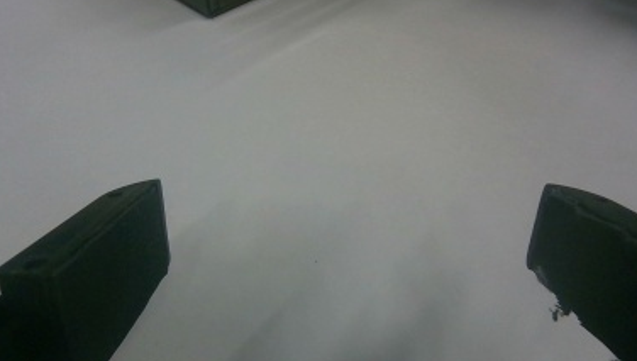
Can you tell how far the spot at pixel (619,319) is from the camera? 2.6 in
Can you tell how far the spot at pixel (480,214) is from the camera? 6.7 in
Can you tell how far the spot at pixel (4,219) is from the camera? 5.7 in
Can you tell how far the spot at pixel (126,105) is from the camera? 7.6 in
Can you tell how far the spot at pixel (285,22) is from the camera? 10.1 in
Can you tell how far the spot at pixel (534,321) is from the camera? 5.5 in
Can you tell how far the spot at pixel (11,9) is from the camera? 9.4 in
